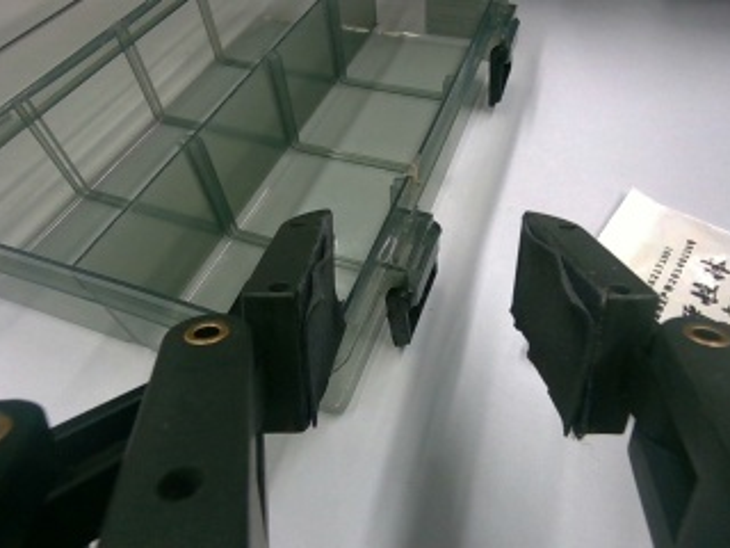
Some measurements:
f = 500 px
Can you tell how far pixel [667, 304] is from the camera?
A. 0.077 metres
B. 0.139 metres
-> B. 0.139 metres
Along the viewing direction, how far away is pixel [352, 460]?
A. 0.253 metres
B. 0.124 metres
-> B. 0.124 metres
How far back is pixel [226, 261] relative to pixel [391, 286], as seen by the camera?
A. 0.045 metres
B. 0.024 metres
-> A. 0.045 metres
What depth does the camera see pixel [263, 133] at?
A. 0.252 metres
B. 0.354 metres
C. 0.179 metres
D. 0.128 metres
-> C. 0.179 metres
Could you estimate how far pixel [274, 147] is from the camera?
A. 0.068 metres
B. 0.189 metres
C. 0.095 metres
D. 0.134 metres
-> B. 0.189 metres
